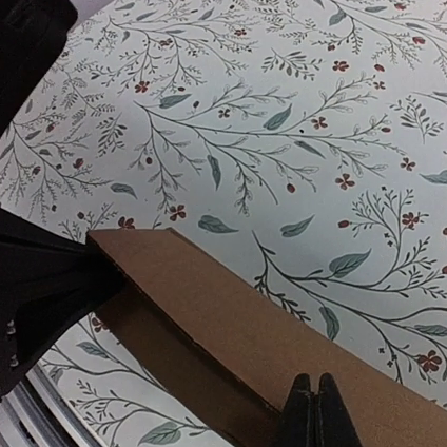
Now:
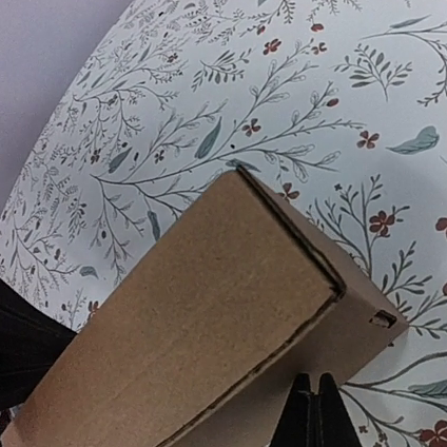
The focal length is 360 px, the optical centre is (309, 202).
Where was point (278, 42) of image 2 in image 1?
[346, 65]
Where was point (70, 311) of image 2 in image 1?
[90, 221]
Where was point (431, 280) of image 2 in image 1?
[436, 262]
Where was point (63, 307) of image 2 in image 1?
[80, 215]
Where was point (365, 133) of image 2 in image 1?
[406, 159]
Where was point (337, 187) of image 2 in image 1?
[383, 188]
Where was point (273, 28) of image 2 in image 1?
[342, 51]
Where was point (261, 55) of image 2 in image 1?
[331, 69]
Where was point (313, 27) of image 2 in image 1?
[376, 66]
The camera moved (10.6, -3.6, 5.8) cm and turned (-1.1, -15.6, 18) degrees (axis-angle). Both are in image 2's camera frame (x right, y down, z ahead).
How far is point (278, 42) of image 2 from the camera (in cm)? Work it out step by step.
Same point in image 1: (346, 65)
Lens distortion: too large to triangulate
Depth by eye ≈ 26.5 cm
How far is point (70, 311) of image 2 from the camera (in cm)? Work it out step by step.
Same point in image 1: (90, 221)
Lens distortion: too large to triangulate
Depth by eye ≈ 24.7 cm
